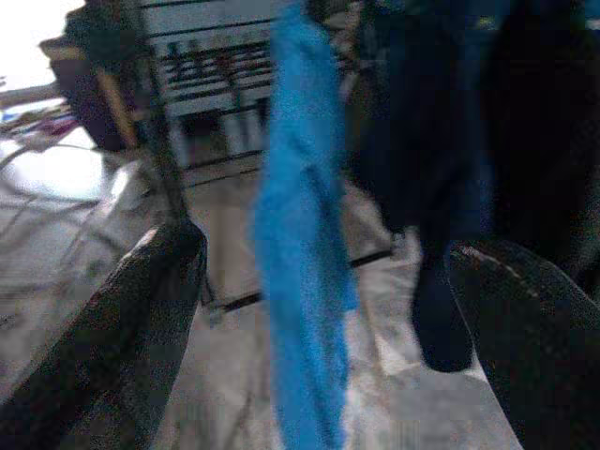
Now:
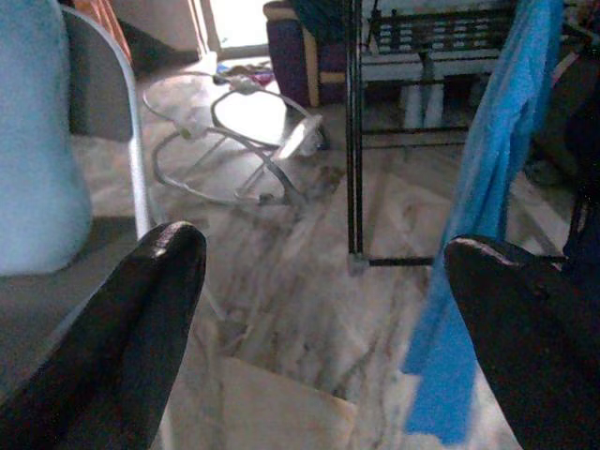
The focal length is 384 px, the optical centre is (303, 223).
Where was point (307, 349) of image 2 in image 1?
[181, 427]
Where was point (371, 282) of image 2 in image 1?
[231, 328]
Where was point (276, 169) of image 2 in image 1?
[96, 234]
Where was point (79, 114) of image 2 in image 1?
out of view
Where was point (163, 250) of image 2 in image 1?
on the gripper
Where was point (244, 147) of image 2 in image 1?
[53, 211]
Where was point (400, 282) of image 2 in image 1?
[261, 317]
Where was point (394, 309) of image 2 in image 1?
[260, 349]
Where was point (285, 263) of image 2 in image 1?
hidden
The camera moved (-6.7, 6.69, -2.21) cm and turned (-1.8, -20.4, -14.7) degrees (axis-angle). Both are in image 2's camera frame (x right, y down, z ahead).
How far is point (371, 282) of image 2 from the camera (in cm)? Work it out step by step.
In image 1: (231, 328)
Lens distortion: small
With the camera's turn undone = (231, 328) rotated by (1.8, 20.4, 14.7) degrees = (345, 310)
Parallax in y = 310 - 282 = 28 px
Pixels from centre = 310 - 223 = 87 px
Depth = (focal length * move down - pixels from centre * move ahead) / parallax = (384 * 6.69 - 87 * (-2.21)) / 28 = (2568.96 - (-192.27)) / 28 = 2761.23 / 28 = 98.6 cm
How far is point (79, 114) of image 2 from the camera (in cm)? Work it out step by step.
In image 1: out of view, so can't triangulate
Estimated depth: about 53.2 cm
